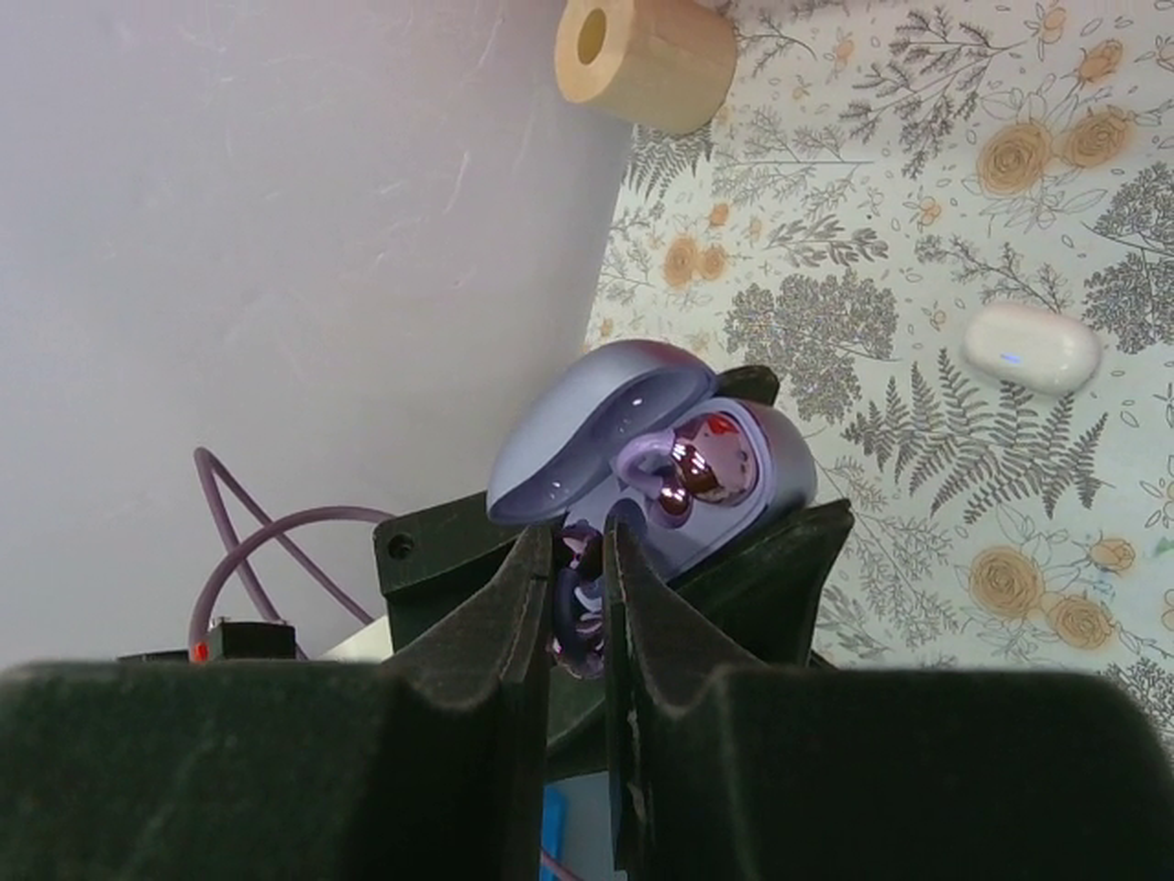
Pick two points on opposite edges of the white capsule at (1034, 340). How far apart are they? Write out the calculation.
Physical span ≈ 4.0 cm
Edges: (1019, 384), (1046, 309)
Span in the image = √((1046 - 1019)² + (384 - 309)²) = 80 px
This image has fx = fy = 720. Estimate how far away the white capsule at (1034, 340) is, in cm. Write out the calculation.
Depth = focal length · physical span / span in the image = 720 · 4.0 / 80 = 36.0 cm
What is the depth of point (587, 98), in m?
0.563
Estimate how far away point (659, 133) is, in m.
0.660
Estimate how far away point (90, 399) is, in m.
0.591
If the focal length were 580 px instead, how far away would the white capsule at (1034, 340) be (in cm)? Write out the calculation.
Depth = focal length · physical span / span in the image = 580 · 4.0 / 80 = 29.0 cm
